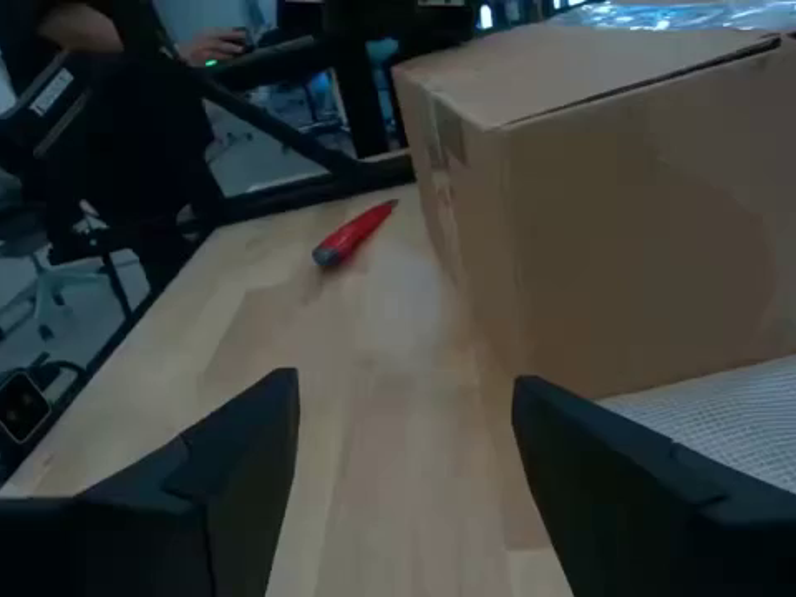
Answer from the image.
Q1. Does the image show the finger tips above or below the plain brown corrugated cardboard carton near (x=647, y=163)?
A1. The finger tips appear below the plain brown corrugated cardboard carton near (x=647, y=163) in the image.

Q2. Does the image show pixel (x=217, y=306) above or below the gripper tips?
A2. Pixel (x=217, y=306) appears above the gripper tips in the image.

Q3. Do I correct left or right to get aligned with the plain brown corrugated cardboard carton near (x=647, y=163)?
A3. right

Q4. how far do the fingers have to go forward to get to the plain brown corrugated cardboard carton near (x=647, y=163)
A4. Around 14.1 centimeters to go.

